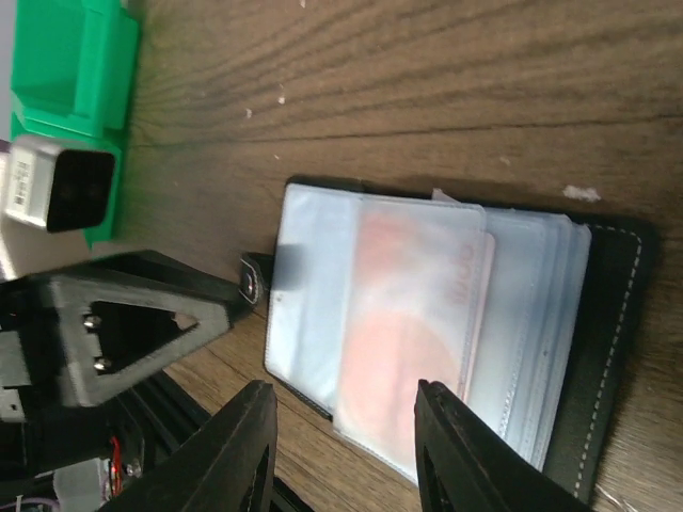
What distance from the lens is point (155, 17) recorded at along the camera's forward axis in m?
0.364

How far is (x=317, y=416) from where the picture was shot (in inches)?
7.79

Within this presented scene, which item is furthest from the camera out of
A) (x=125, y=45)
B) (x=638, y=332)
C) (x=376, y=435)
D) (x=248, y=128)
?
(x=125, y=45)

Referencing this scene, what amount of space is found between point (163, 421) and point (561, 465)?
12.34 inches

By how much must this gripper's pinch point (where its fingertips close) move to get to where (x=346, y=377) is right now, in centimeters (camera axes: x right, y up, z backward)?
(0.1, -1.4, -7.1)

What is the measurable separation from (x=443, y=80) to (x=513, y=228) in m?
0.065

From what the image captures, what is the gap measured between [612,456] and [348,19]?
0.620 feet

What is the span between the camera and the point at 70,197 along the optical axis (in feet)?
0.662

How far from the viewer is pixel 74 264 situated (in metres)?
0.221

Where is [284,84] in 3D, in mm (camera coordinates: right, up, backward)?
(-29, 91, -220)

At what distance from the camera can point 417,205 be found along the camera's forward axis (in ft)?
0.464

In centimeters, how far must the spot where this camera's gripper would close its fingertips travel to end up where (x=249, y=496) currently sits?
2.7

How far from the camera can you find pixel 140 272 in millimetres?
235

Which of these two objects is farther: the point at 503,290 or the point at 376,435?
the point at 376,435

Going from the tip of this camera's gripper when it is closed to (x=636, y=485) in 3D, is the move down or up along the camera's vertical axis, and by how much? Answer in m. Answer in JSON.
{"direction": "down", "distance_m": 0.025}

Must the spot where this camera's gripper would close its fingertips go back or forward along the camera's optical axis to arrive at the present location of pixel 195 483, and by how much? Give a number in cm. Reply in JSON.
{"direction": "back", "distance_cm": 4.1}

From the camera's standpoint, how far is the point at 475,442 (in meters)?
0.064

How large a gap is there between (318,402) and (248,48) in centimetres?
20.5

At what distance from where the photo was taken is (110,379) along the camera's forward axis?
19.6cm

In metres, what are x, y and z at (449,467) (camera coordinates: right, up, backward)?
(0.019, -0.036, -0.071)

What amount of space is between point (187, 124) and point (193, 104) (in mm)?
16

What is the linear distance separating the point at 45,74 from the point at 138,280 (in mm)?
424

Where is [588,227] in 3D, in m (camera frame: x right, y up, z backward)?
(0.065, 0.007, -0.107)

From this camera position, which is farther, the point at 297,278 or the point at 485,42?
the point at 297,278

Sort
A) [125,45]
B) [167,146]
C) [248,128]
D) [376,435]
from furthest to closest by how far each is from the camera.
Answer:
1. [125,45]
2. [167,146]
3. [248,128]
4. [376,435]

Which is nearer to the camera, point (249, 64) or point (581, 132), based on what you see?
point (581, 132)

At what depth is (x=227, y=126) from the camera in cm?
26.5
